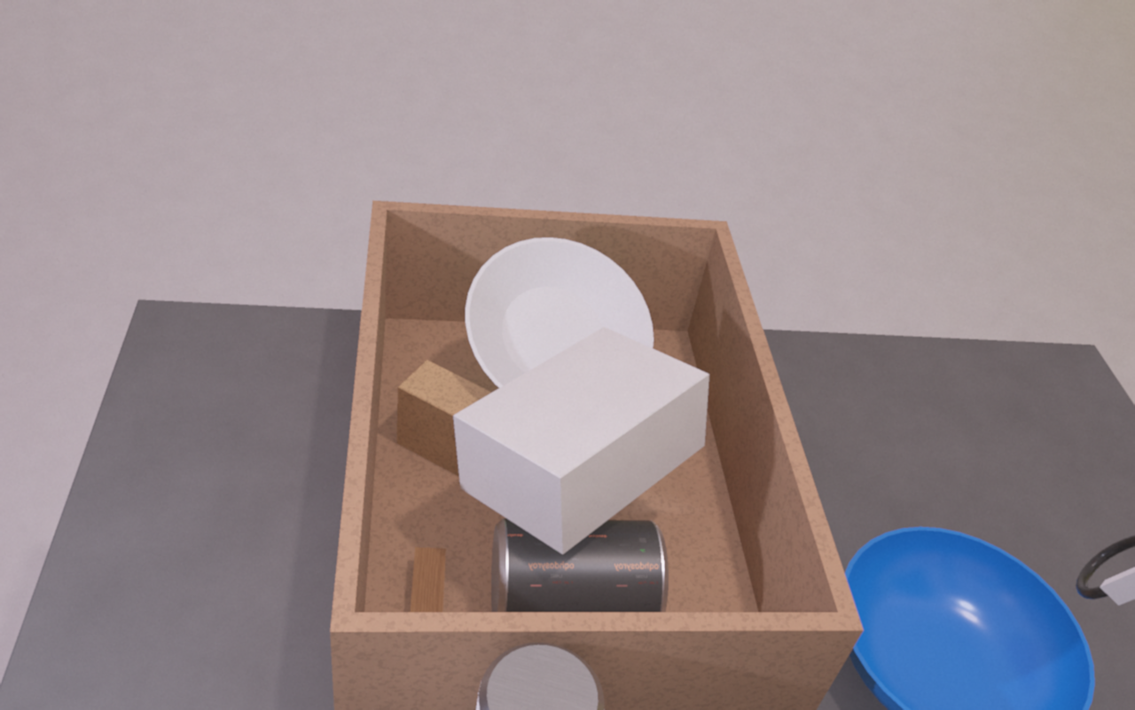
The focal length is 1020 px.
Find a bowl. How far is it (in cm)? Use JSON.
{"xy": [963, 627], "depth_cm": 73.5}
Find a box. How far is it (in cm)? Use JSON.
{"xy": [581, 436], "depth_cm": 61.9}
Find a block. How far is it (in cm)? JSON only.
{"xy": [428, 579], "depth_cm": 68.8}
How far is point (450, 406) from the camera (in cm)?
74.6
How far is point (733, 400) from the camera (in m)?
0.80
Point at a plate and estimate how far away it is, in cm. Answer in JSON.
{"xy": [548, 304], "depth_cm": 79.4}
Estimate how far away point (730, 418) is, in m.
0.81
